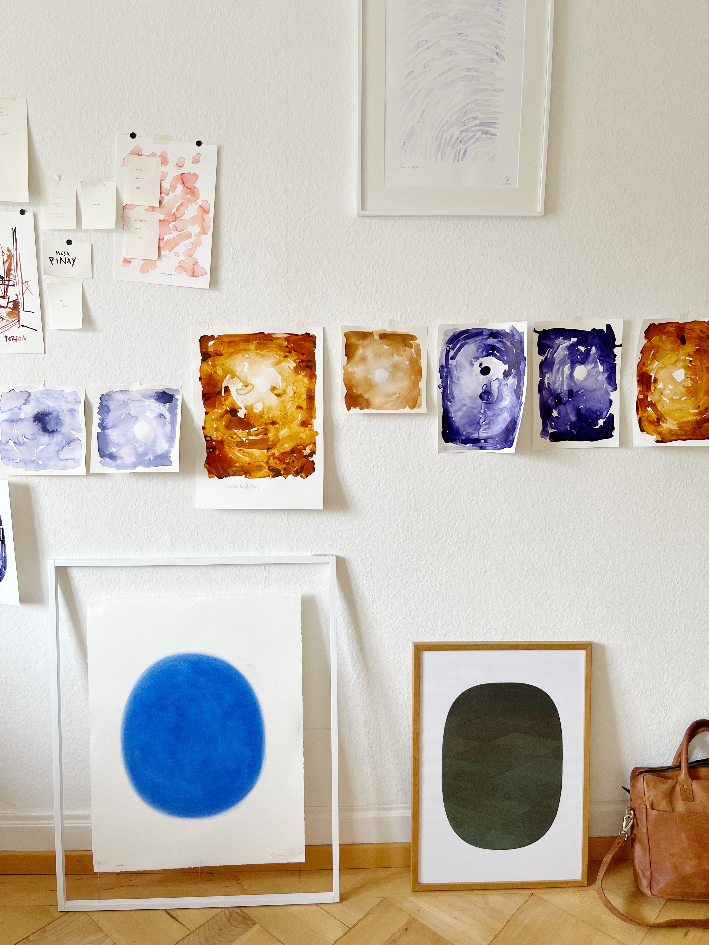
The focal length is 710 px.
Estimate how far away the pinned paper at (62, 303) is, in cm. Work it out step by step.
Endpoints: (64, 283), (64, 329)
Actual span ~ 10.2 cm
Span in the image = 329 - 283 = 46 px
Distance = focal length * actual span / span in the image = 710 * 10.2 / 46 = 157.4 cm
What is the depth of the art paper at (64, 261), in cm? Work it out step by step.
Endpoints: (43, 259), (91, 259)
Actual span ~ 10.5 cm
Span in the image = 91 - 43 = 48 px
Distance = focal length * actual span / span in the image = 710 * 10.5 / 48 = 155.3 cm
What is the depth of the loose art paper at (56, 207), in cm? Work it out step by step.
Endpoints: (56, 179), (56, 228)
Actual span ~ 10.8 cm
Span in the image = 228 - 179 = 49 px
Distance = focal length * actual span / span in the image = 710 * 10.8 / 49 = 156.5 cm
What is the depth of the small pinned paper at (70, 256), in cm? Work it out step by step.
Endpoints: (43, 259), (91, 259)
Actual span ~ 10.5 cm
Span in the image = 91 - 43 = 48 px
Distance = focal length * actual span / span in the image = 710 * 10.5 / 48 = 155.3 cm
